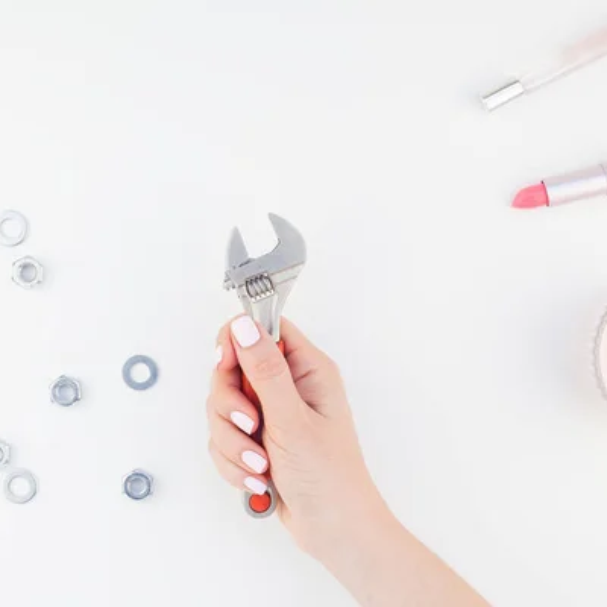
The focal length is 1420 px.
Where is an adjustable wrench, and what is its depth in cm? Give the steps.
Position in the image: (263, 307)
Opposite edges: (257, 516), (269, 213)
Apparent size = sqrt((269 - 257)^2 + (516 - 213)^2) = 303 px
Real size ≈ 16.0 cm
Distance from the camera = focal length * real size / apparent size = 1420 * 16.0 / 303 = 75.0 cm
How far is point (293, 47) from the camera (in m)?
0.847
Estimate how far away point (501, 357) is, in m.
0.844
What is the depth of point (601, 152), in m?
0.843
